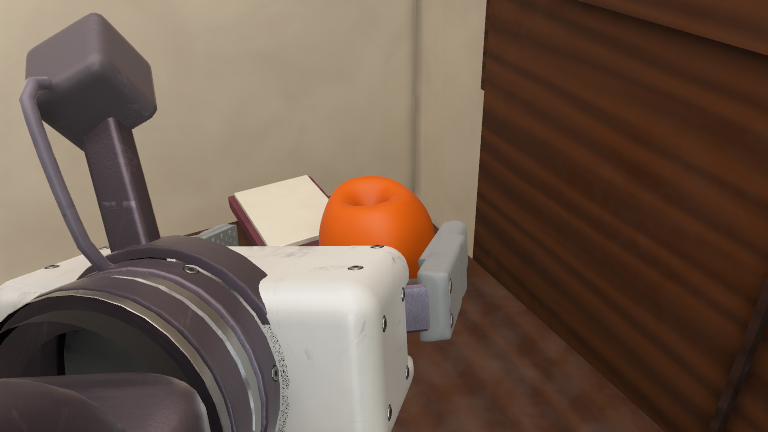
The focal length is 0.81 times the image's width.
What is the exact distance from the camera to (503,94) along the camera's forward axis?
983mm

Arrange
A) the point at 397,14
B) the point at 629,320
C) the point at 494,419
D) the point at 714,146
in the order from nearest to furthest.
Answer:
the point at 714,146 → the point at 494,419 → the point at 629,320 → the point at 397,14

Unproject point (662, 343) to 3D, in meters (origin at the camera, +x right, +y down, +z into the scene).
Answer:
(0.364, 0.167, 0.819)

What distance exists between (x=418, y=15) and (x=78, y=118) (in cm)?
221.2

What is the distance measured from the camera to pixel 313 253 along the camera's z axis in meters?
0.185

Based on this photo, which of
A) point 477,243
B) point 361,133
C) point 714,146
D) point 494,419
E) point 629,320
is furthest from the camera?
point 361,133

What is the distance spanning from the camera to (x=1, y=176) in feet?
6.107

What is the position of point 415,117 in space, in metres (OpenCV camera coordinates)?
(0.124, -0.389, 2.471)

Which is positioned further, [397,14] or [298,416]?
[397,14]

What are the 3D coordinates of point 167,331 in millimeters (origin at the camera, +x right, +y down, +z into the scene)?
(-44, 23, 126)

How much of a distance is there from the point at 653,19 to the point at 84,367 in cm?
68.1

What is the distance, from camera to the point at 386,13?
220.3 cm

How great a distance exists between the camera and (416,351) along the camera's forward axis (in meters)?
0.822

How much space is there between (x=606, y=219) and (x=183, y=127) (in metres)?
1.565

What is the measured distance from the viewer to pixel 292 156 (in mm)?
2294

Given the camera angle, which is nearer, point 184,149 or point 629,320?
point 629,320

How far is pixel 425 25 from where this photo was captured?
222.4cm

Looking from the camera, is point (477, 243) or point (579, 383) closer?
point (579, 383)

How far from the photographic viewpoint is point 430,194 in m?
2.529

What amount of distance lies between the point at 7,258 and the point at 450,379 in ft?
5.754

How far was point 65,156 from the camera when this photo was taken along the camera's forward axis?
1920 mm

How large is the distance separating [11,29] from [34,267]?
2.504ft

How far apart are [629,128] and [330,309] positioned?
0.712 m
